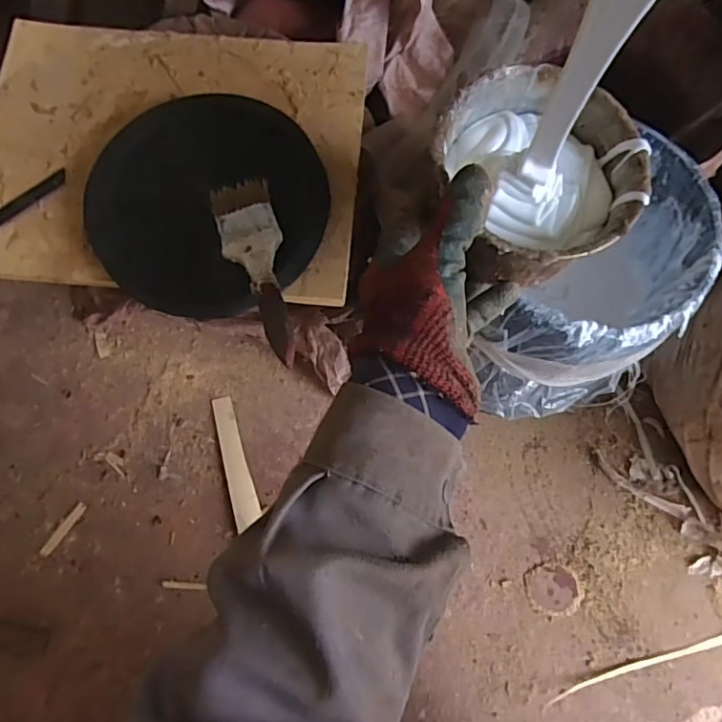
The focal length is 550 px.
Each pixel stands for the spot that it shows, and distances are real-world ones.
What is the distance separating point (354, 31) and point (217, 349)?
421 millimetres

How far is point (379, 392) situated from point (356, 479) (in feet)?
0.15

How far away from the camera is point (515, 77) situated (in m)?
0.38

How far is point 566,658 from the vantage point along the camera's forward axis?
0.67 m

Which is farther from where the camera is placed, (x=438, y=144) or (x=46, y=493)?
(x=46, y=493)

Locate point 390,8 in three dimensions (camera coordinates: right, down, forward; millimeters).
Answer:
(29, -357, 560)

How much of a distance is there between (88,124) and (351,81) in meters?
0.26

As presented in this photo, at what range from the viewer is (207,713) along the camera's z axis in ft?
0.81

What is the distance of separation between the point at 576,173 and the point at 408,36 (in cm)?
28.9

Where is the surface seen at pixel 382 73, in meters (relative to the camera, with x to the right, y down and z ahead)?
(0.023, -0.309, 0.594)

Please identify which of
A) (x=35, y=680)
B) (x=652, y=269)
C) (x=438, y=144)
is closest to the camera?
(x=438, y=144)

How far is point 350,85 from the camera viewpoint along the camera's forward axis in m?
0.56

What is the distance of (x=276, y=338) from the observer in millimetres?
444

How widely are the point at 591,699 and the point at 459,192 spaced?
0.64m

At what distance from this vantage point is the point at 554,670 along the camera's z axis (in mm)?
666

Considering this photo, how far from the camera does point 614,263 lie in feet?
1.92

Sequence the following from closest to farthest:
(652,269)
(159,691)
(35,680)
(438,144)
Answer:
(159,691) → (438,144) → (652,269) → (35,680)

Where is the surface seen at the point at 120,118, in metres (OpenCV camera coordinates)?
(-0.238, -0.240, 0.549)

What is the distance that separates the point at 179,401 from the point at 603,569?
1.927ft

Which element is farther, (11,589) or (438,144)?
(11,589)

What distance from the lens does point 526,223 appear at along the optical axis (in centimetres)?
36.7

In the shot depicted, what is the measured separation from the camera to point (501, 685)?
2.175ft

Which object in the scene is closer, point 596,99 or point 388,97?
point 596,99
